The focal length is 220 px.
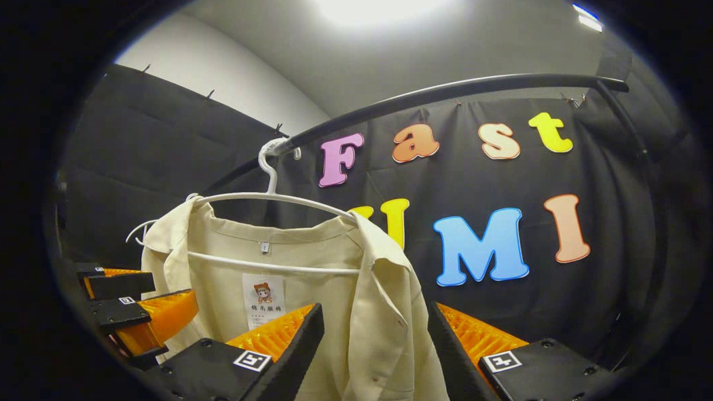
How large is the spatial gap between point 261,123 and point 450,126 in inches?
46.63

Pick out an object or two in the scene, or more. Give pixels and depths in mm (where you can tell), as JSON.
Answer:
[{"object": "post", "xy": [659, 220]}, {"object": "rail", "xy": [445, 93], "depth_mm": 169}]

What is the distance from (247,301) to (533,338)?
0.874m

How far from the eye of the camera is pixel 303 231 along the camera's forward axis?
0.261 meters

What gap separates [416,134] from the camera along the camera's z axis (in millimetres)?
988

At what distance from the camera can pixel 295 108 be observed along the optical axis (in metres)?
2.532

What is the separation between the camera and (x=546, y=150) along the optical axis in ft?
2.101

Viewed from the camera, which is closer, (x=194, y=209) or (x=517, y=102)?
(x=194, y=209)

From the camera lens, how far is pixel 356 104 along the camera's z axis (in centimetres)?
279.5

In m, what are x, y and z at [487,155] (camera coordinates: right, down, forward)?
(0.542, -0.228, 0.775)

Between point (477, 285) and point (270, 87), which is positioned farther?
point (270, 87)

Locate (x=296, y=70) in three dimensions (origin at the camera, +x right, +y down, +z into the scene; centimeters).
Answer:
(-80.9, -187.6, 223.4)

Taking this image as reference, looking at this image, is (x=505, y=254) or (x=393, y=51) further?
(x=393, y=51)

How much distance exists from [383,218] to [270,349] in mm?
838

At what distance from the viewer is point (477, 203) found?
72.8 centimetres

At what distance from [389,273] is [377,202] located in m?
0.722

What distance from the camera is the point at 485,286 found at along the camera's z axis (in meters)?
0.597

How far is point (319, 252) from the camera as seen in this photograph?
0.875ft
